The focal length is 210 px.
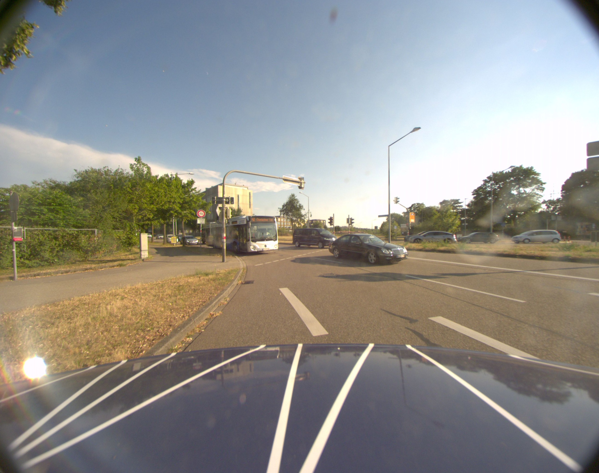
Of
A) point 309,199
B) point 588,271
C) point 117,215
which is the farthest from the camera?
point 309,199

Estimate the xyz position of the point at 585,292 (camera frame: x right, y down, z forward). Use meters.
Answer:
(7.50, 1.40, 5.53)

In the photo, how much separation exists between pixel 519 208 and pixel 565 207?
772 inches

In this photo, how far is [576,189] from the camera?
4434 centimetres

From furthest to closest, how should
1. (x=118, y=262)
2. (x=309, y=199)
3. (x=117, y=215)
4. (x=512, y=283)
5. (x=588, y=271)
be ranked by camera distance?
(x=309, y=199) > (x=117, y=215) > (x=118, y=262) > (x=588, y=271) > (x=512, y=283)

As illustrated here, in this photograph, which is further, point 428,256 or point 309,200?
point 309,200

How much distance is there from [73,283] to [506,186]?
271ft

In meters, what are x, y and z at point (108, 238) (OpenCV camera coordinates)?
(-14.35, 0.00, 15.68)

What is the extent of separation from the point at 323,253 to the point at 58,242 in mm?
15670

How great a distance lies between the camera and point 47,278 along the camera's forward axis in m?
7.44

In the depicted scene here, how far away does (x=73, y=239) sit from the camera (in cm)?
1211

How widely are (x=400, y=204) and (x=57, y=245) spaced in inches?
1291

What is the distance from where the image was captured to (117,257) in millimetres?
14894

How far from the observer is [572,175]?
46.6 meters

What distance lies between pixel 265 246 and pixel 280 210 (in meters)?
36.4

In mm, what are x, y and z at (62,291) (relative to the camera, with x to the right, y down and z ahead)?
(-6831, 1504, 6028)

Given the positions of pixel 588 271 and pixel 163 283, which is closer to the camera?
pixel 163 283

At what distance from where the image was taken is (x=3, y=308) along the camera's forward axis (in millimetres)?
4635

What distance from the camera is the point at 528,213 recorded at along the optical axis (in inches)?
2329

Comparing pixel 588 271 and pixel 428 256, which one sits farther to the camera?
pixel 428 256

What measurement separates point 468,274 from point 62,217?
2097 centimetres

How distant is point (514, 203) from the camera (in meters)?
60.3

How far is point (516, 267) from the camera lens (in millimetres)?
9161
